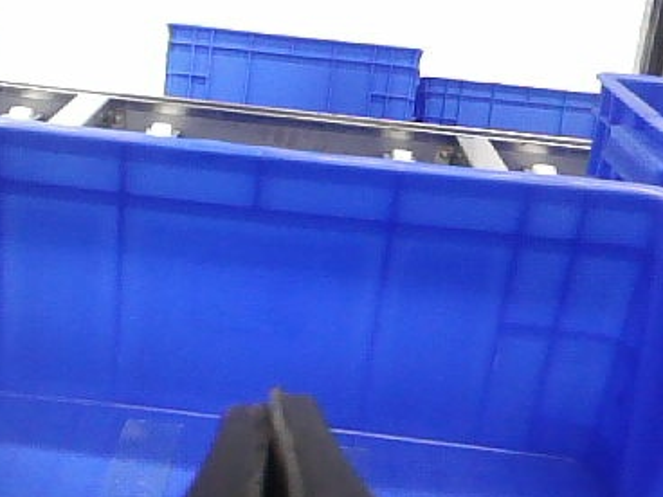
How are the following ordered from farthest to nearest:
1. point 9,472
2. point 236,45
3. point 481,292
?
point 236,45 > point 481,292 > point 9,472

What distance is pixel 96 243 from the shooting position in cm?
45.7

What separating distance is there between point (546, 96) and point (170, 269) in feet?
5.05

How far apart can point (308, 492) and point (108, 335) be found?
40.9cm

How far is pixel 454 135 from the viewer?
1144 millimetres

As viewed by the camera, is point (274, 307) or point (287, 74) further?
point (287, 74)

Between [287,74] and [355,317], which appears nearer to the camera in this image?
[355,317]

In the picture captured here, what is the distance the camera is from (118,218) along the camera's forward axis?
0.45 metres

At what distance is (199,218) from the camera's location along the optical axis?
45.3cm

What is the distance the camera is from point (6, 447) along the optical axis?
1.481 ft

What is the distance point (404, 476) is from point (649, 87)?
0.45m

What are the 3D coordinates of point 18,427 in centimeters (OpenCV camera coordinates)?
(-16.8, 9.6, 46.8)

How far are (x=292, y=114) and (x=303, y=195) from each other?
70.5 centimetres

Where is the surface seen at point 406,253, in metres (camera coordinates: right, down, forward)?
(0.038, 0.002, 0.463)

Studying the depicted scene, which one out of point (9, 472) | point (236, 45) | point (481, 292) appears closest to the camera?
point (9, 472)

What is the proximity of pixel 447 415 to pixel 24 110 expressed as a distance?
76.2cm

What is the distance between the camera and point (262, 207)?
0.45 meters

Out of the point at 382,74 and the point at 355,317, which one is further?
the point at 382,74

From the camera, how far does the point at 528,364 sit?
0.49 m

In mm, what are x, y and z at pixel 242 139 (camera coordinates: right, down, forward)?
(-114, -140, 1126)

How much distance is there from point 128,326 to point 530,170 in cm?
75.5

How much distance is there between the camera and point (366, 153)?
3.744ft

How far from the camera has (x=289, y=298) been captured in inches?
18.55
